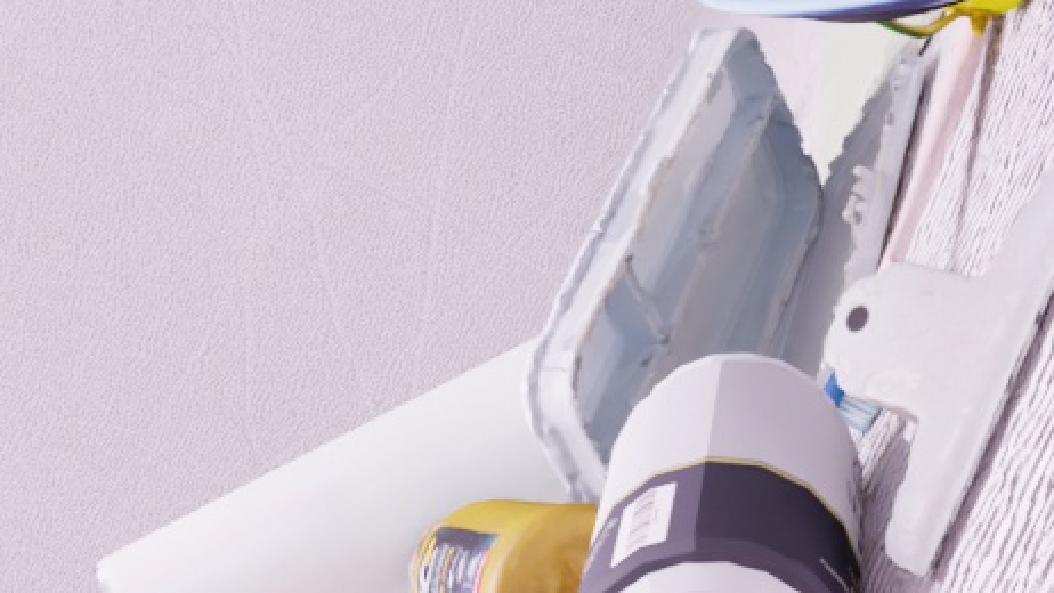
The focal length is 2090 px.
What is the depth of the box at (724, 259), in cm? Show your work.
Edge pixels: (839, 24), (592, 500)
True span ≈ 18.0 cm
Apparent span = √((839 - 592)² + (500 - 24)²) = 536 px
Distance from the camera = focal length · true span / apparent span = 2090 · 18.0 / 536 = 70.2 cm
